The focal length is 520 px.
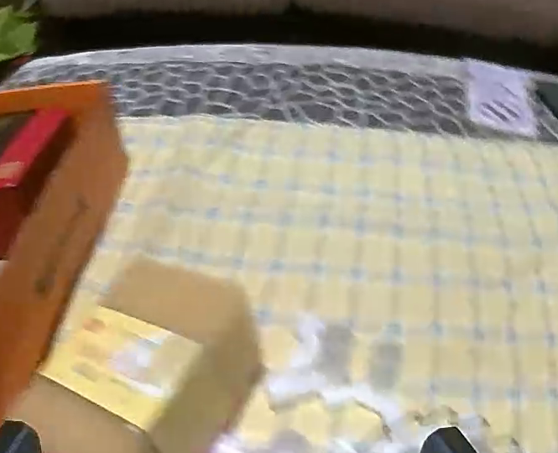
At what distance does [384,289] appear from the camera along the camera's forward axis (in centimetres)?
35.7

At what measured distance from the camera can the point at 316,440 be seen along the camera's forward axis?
276 mm

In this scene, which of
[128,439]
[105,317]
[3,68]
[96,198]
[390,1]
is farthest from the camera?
[3,68]

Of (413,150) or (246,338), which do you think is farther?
(413,150)

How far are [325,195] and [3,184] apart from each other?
25.5cm

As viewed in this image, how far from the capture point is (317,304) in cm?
35.0

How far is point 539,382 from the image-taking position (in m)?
0.296

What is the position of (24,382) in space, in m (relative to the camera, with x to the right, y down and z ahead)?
(-0.154, 0.093, 0.276)

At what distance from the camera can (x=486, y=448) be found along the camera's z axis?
26.7 cm

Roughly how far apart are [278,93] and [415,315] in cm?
31.8

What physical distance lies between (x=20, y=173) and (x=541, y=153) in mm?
472

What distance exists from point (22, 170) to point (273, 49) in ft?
1.322

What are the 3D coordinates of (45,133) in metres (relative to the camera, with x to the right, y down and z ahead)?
(-0.184, -0.078, 0.380)

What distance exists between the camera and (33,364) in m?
0.287

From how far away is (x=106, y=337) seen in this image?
24.2cm

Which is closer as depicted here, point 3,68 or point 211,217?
point 211,217

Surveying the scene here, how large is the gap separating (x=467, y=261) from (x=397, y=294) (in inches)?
2.67

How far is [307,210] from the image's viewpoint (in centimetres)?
41.6

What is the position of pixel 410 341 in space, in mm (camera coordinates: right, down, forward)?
(87, 73, 323)

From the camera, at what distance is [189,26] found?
1098mm

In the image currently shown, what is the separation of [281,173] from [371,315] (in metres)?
0.166

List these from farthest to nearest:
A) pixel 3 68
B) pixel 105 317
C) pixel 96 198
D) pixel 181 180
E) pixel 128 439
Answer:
pixel 3 68
pixel 181 180
pixel 96 198
pixel 105 317
pixel 128 439

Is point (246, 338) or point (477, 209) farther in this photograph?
point (477, 209)
